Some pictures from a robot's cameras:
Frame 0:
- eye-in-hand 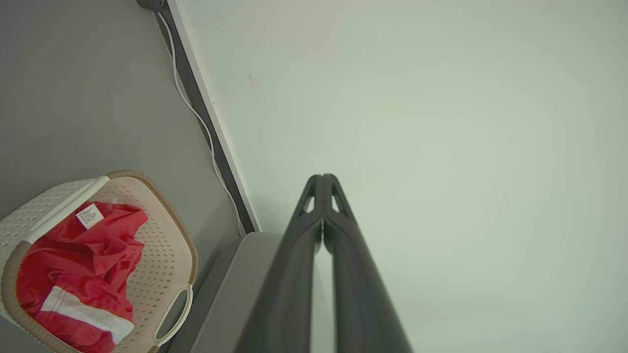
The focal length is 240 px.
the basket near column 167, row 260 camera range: 45.8 cm
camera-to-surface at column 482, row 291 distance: 93.7 cm
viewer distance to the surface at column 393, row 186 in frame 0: 71.4 cm
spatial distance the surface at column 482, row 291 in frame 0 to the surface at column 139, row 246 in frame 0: 117.1 cm
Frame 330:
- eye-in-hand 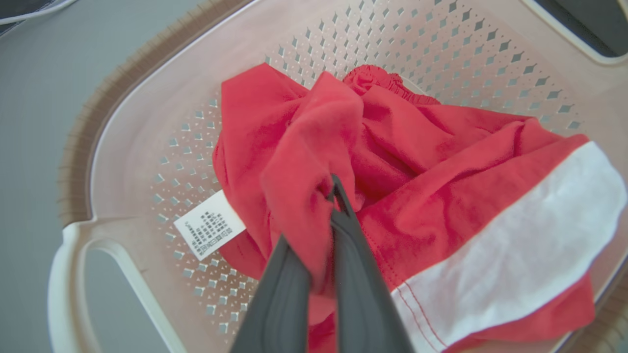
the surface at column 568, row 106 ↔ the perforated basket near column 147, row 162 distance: 26.4 cm
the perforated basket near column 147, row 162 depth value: 11.9 cm
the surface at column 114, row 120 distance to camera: 10.2 cm
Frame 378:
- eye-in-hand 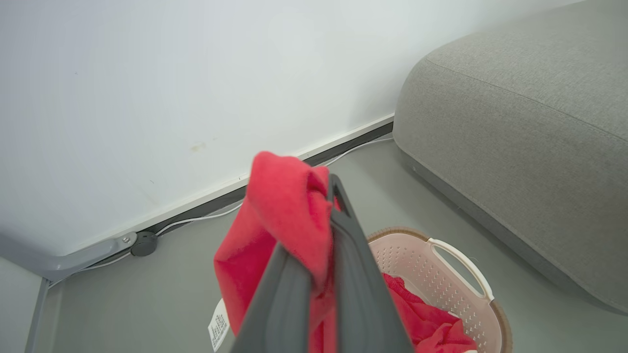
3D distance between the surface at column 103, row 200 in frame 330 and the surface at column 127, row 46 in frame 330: 26.1 cm
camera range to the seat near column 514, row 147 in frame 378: 34.2 cm
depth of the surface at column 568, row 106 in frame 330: 15.4 cm
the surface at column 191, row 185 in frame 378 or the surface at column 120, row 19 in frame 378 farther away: the surface at column 191, row 185 in frame 378
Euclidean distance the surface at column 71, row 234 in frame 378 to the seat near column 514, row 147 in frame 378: 80.9 cm
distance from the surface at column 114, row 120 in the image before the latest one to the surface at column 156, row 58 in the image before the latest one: 3.4 cm
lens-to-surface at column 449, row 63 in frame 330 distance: 20.9 cm
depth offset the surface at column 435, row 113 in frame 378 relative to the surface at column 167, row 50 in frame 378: 7.3 cm
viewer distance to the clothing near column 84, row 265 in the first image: 27.2 cm
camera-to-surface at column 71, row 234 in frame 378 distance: 45.9 cm
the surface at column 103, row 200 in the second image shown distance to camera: 9.5 cm
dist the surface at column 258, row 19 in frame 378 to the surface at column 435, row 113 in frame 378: 36.2 cm
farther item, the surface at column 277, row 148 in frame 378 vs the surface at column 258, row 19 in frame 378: the surface at column 277, row 148 in frame 378
